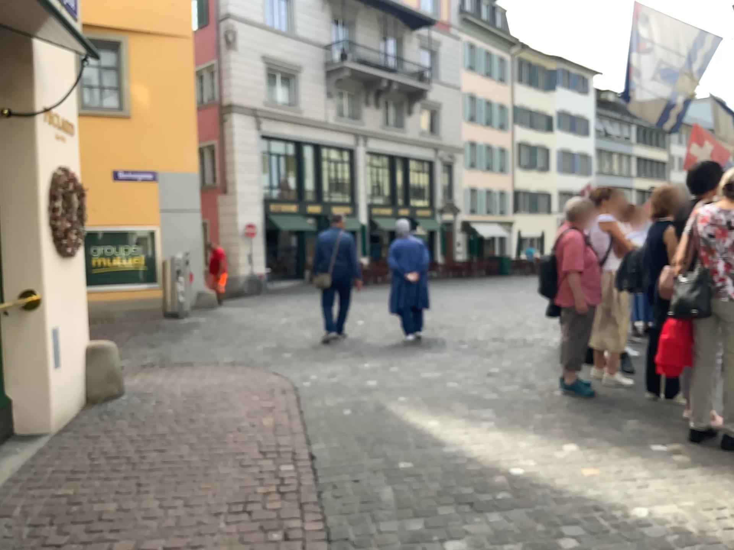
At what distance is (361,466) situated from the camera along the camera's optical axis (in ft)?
11.8

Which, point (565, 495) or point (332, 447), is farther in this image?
point (332, 447)

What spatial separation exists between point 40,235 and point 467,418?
10.6 feet

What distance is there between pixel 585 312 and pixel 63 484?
3780 millimetres

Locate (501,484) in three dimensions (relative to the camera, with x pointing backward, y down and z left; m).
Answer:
(-3.21, 1.09, -0.73)

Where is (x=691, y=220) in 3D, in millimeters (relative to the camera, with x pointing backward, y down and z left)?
(-3766, -334, -2012)

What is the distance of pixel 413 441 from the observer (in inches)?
156

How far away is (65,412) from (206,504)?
1.94 m

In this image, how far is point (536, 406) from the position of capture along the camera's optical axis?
457 centimetres

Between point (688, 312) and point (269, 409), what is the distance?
3067 millimetres

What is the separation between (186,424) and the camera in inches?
178

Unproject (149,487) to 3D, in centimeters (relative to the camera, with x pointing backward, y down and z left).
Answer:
(-339, 116, 116)

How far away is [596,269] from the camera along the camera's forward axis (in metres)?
4.80

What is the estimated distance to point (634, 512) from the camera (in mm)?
2811

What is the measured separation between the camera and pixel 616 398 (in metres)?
4.70

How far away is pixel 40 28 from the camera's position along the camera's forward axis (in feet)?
12.0

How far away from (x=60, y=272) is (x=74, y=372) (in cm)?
80

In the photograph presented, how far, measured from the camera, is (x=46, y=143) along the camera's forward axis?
4.29 metres

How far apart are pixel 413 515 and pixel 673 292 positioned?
2110 millimetres
